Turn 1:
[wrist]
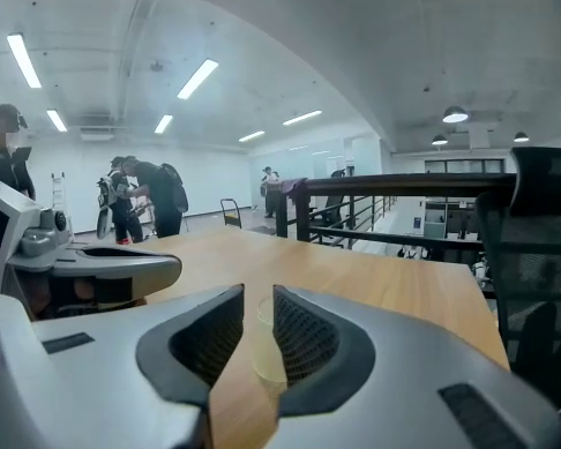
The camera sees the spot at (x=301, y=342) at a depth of 8.7 cm.
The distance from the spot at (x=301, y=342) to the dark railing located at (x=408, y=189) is 57.9 cm.
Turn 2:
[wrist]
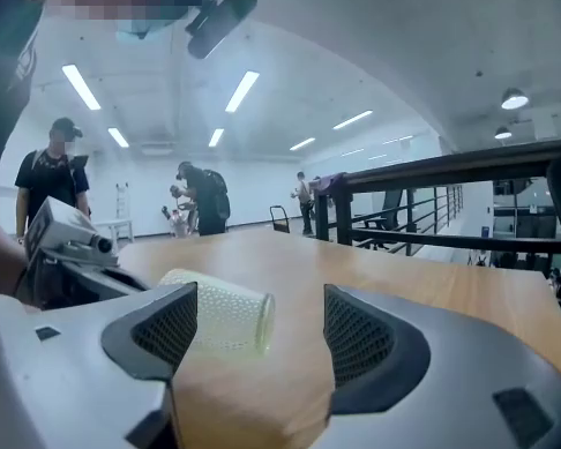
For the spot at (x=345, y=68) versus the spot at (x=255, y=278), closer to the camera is the spot at (x=255, y=278).
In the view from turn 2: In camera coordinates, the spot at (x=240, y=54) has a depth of 191.2 cm.
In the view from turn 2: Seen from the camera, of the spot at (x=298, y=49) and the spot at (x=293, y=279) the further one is the spot at (x=298, y=49).
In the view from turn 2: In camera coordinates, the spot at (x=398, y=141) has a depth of 326.3 cm.
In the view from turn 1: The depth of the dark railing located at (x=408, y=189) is 48.5 cm.
